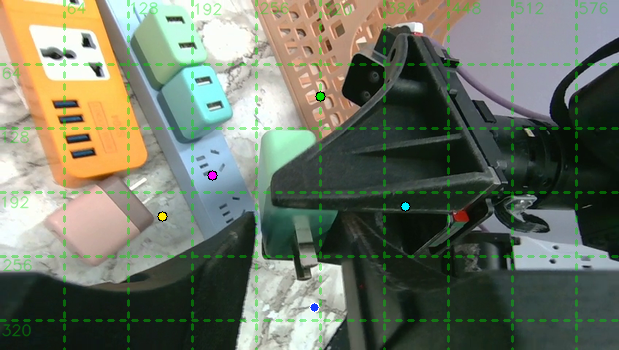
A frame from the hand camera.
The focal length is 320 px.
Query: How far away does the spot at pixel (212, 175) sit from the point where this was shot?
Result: around 25.3 cm
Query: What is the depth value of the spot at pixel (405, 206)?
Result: around 12.4 cm
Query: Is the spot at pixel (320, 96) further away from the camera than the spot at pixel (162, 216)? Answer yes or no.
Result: yes
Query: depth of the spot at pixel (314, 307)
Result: around 33.8 cm
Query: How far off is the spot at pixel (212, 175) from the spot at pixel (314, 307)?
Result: around 18.3 cm
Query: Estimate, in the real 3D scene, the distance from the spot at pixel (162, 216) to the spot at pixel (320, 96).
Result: around 20.9 cm
